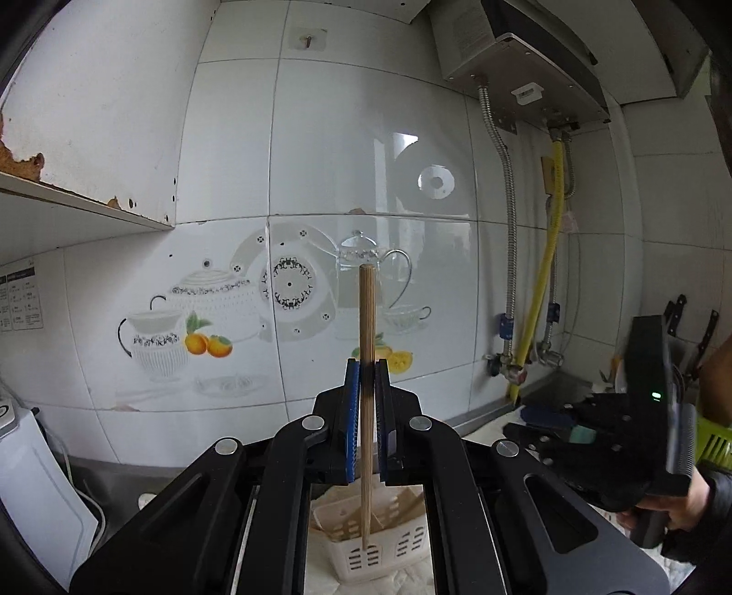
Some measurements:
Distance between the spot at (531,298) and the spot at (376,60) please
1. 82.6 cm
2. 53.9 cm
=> 2.
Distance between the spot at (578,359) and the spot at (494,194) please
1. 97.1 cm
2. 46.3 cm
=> 2.
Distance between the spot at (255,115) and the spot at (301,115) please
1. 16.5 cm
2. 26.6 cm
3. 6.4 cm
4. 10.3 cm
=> 3.
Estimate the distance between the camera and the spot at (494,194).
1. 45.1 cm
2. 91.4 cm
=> 1.
